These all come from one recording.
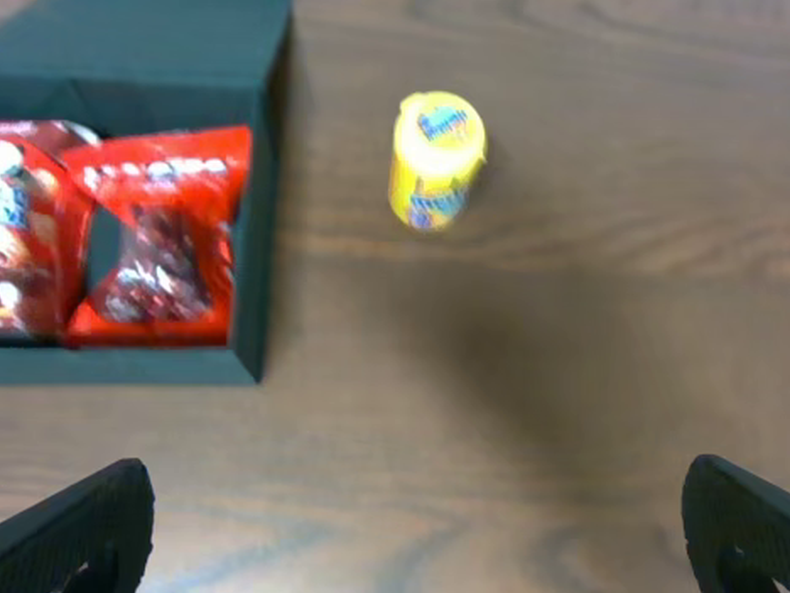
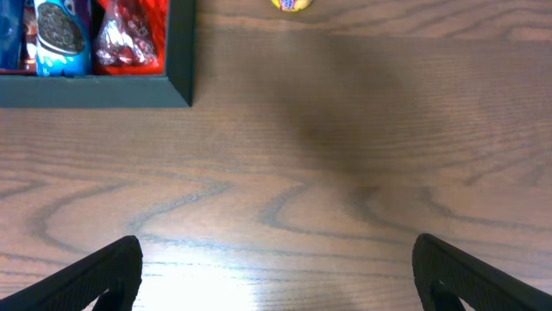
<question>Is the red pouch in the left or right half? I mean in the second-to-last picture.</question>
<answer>Left.</answer>
